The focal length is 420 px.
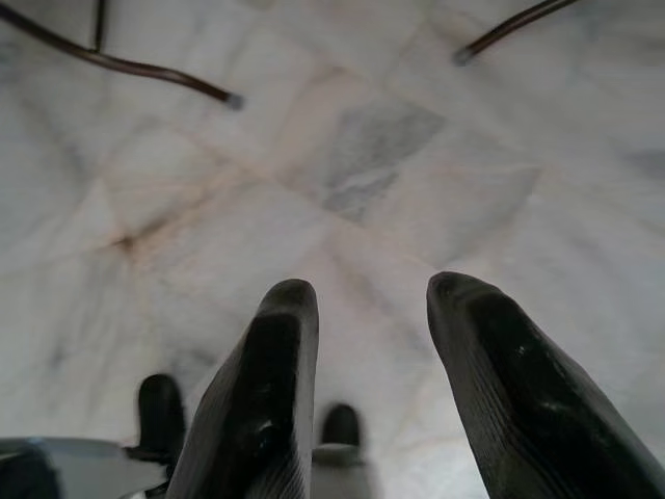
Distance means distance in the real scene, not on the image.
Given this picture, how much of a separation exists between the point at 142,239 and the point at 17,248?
10.17 inches

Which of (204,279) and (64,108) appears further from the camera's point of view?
(64,108)

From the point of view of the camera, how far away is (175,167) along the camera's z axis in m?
0.788

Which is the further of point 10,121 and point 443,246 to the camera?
point 10,121

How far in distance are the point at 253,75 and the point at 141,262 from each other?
419mm

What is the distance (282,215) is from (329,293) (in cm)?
16.0

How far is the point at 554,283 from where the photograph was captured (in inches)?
26.28

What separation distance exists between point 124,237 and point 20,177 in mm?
285

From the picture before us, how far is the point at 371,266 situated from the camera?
0.691 meters

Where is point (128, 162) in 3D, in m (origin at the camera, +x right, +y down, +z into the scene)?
(-0.396, -0.163, 0.807)

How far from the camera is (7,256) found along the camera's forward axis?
0.781 meters

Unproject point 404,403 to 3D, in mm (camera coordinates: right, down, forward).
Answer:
(108, 237, 633)

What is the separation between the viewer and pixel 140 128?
2.698 ft

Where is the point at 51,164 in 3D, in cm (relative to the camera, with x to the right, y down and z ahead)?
(-55.9, -16.3, 82.7)

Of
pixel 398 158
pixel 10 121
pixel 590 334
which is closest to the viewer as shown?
pixel 590 334

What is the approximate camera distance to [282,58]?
0.836 metres

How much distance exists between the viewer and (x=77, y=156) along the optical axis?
824 millimetres

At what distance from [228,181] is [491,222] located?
468 millimetres

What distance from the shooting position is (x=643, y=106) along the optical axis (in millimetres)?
832

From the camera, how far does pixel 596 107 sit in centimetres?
83.0

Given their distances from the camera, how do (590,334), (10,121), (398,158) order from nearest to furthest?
(590,334)
(398,158)
(10,121)

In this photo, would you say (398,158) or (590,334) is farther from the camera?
(398,158)

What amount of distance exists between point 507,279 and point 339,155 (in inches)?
13.98
